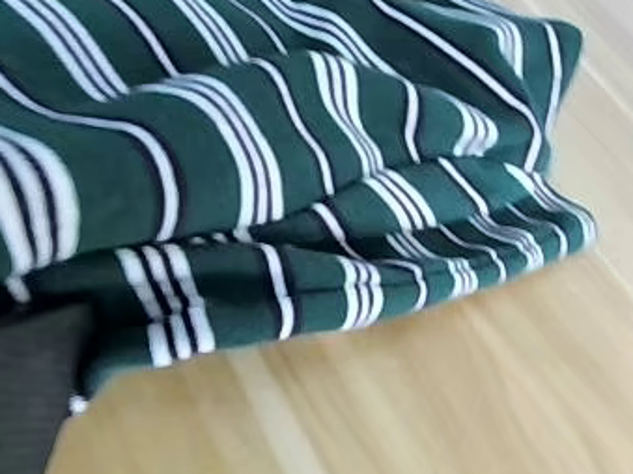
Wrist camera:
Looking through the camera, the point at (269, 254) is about 11.4 centimetres away.
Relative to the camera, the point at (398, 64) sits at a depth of 20.7 centimetres.
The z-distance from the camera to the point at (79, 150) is 10.8 centimetres.
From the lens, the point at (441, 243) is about 16.8 centimetres away.
